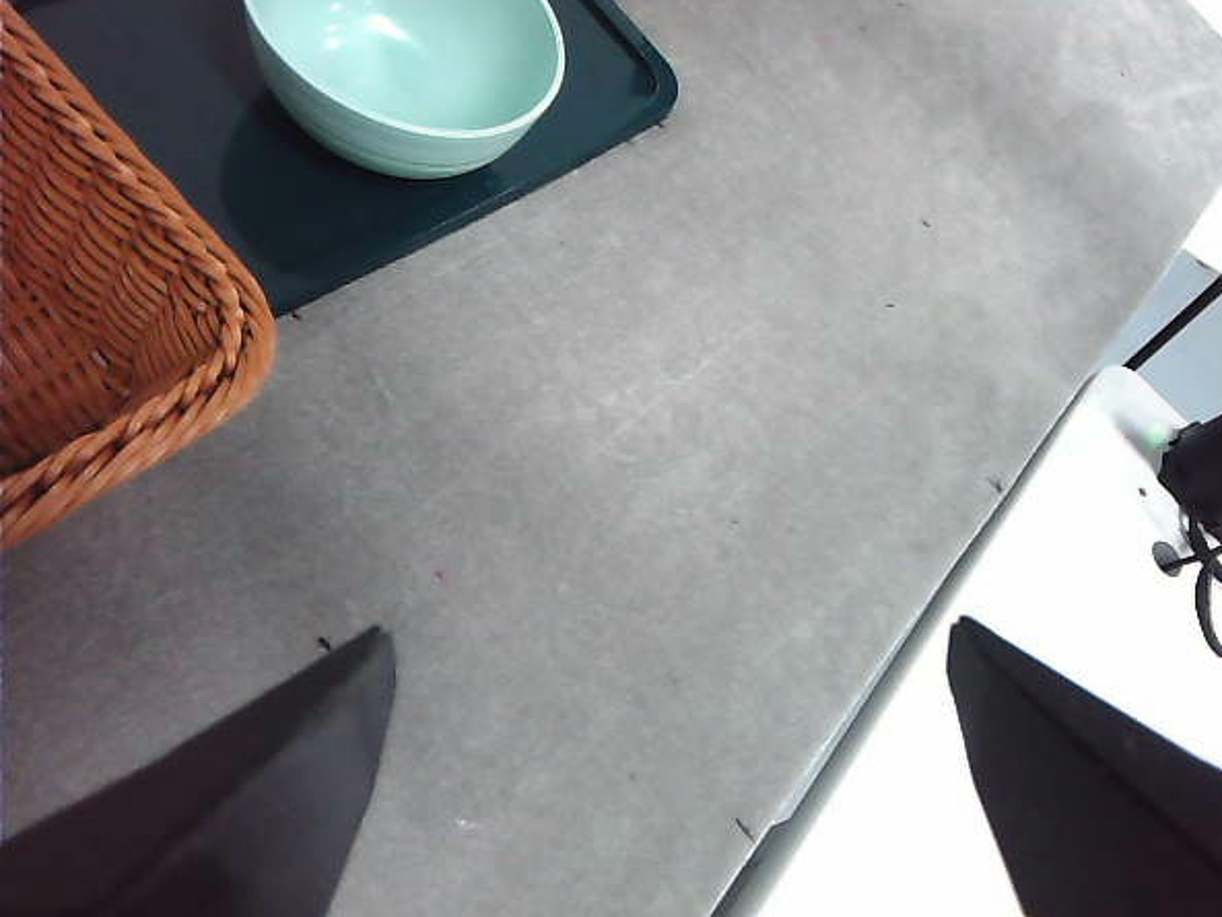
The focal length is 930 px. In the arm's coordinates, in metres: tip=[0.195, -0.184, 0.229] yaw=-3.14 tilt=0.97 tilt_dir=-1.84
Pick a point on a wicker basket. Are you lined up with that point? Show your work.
Wicker basket: pixel (134, 320)
Spot straight below the gripper: (430, 859)
Offset right in the picture ≈ -0.117 m
Offset up in the picture ≈ 0.143 m
Picture right, in the arm's axes = (cos(yaw), sin(yaw)) = (cos(-3.14), sin(-3.14)) = (-1.000, -0.002)
Picture up, in the arm's axes = (-sin(yaw), cos(yaw)) = (0.002, -1.000)
Move = offset right * picture right + offset up * picture up = -0.117 * (-1.000, -0.002) + 0.143 * (0.002, -1.000) = (0.117, -0.143) m
Goal = tip + move = (0.195, -0.184) + (0.117, -0.143) = (0.312, -0.327) m
Length of the move = sqrt(0.117^2 + (-0.143)^2) = 0.185 m
Lined up (within 0.02 m)? 0.185 >= 0.02, so no
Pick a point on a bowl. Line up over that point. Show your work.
Bowl: pixel (409, 42)
Spot straight below the gripper: (430, 859)
Offset right in the picture ≈ -0.057 m
Offset up in the picture ≈ 0.326 m
Picture right, in the arm's axes = (cos(yaw), sin(yaw)) = (cos(-3.14), sin(-3.14)) = (-1.000, -0.002)
Picture up, in the arm's axes = (-sin(yaw), cos(yaw)) = (0.002, -1.000)
Move = offset right * picture right + offset up * picture up = -0.057 * (-1.000, -0.002) + 0.326 * (0.002, -1.000) = (0.058, -0.326) m
Goal = tip + move = (0.195, -0.184) + (0.058, -0.326) = (0.253, -0.510) m
Length of the move = sqrt(0.058^2 + (-0.326)^2) = 0.331 m
Lined up to begin with (within 0.02 m)? 0.331 >= 0.02, so no
